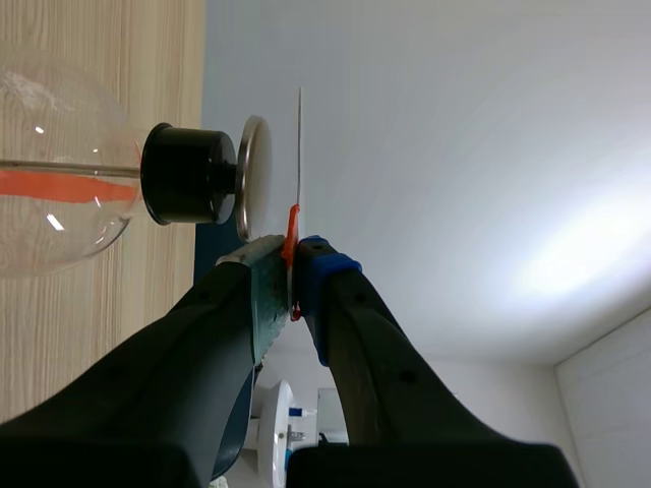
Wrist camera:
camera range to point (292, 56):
92 centimetres.
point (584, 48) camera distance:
88 centimetres.
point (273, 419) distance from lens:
216 centimetres.
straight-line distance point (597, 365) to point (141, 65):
276 centimetres.
